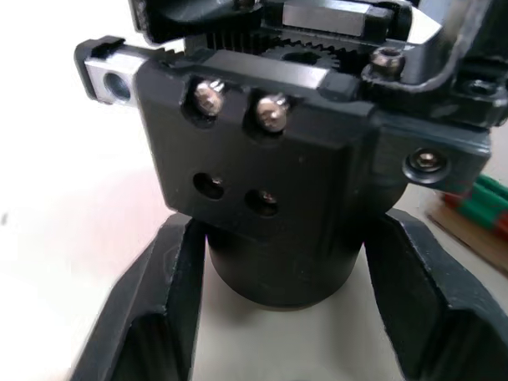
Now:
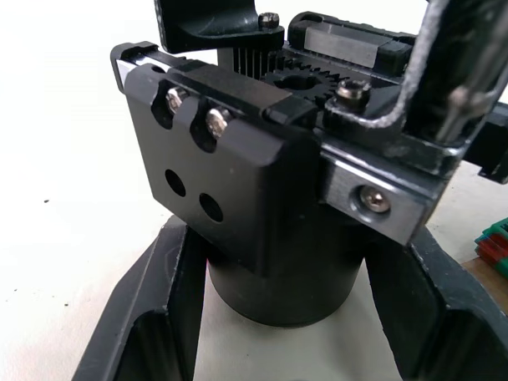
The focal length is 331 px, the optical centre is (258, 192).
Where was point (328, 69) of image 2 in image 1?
[320, 43]
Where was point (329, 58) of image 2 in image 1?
[313, 32]
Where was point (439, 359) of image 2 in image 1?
on the gripper
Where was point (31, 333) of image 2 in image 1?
[38, 372]
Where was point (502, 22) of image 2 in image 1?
out of view
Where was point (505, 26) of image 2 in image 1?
out of view
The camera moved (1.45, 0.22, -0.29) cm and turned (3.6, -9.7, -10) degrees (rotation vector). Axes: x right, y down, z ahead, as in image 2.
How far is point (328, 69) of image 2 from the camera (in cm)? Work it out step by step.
In image 1: (320, 43)
Lens distortion: small
Corrected for the turn = (320, 43) rotated by (-3.6, 9.7, 10) degrees = (402, 78)
Shift in x = 402 - 328 = 74 px
Pixels from centre = 402 - 258 = 144 px
Depth = (focal length * move right - pixels from centre * move ahead) / shift = (331 * 1.45 - 144 * (-0.29)) / 74 = (479.95 - (-41.76)) / 74 = 521.71 / 74 = 7.1 cm
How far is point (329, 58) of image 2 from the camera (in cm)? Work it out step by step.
In image 1: (313, 32)
Lens distortion: small
Corrected for the turn = (313, 32) rotated by (-3.6, 9.7, 10) degrees = (397, 67)
Shift in x = 397 - 329 = 68 px
Pixels from centre = 397 - 258 = 139 px
Depth = (focal length * move right - pixels from centre * move ahead) / shift = (331 * 1.45 - 139 * (-0.29)) / 68 = (479.95 - (-40.31)) / 68 = 520.26 / 68 = 7.7 cm
